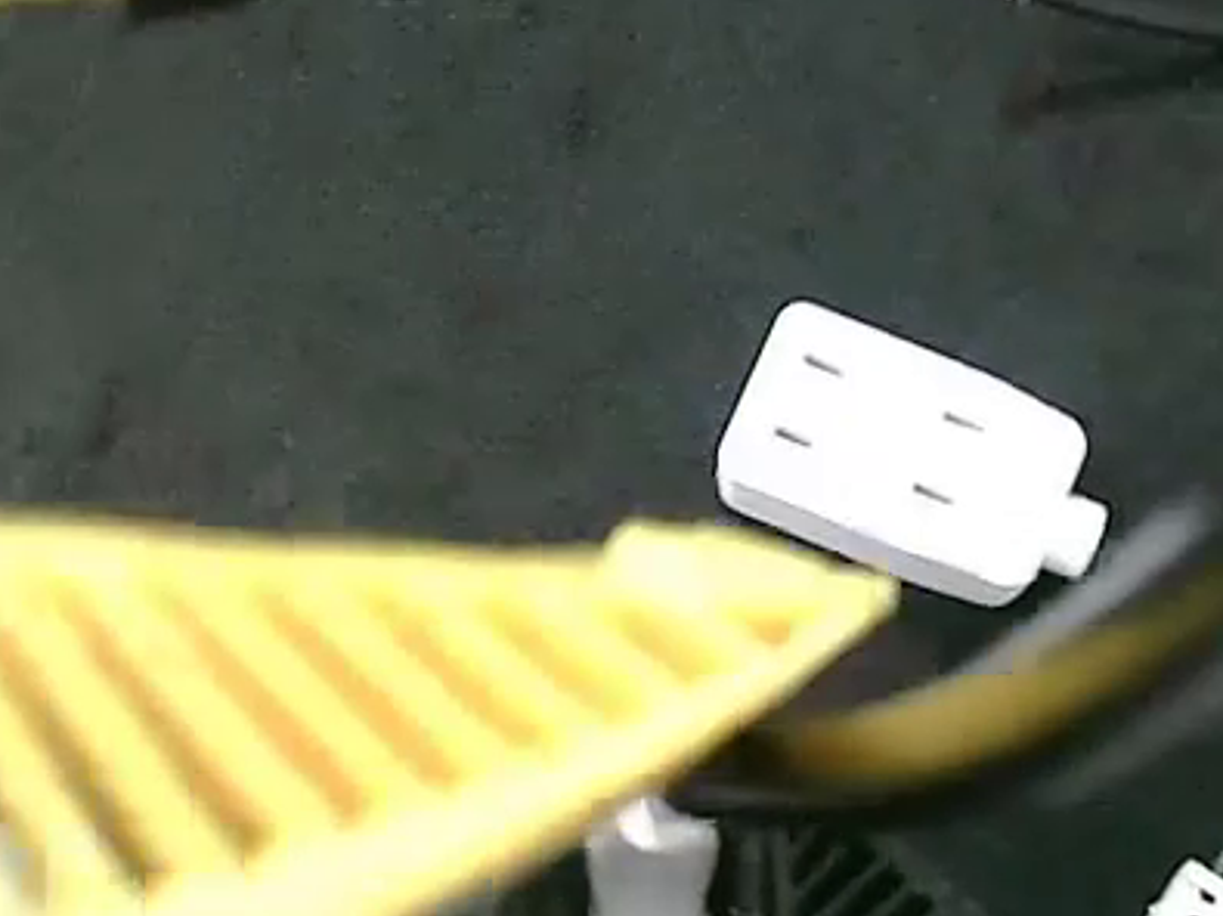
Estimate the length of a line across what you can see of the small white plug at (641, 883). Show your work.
Real size ≈ 1.1 cm
Edges: (590, 881), (711, 888)
Size in pixels = sqrt((711 - 590)^2 + (888 - 881)^2) = 121 px
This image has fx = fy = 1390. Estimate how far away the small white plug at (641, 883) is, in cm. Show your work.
Distance from the camera = focal length * real size / size in pixels = 1390 * 1.1 / 121 = 12.6 cm
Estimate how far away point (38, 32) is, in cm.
24.1
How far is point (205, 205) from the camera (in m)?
0.232
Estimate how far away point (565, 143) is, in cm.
22.8
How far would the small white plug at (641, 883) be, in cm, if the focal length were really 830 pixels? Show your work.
Distance from the camera = focal length * real size / size in pixels = 830 * 1.1 / 121 = 7.5 cm
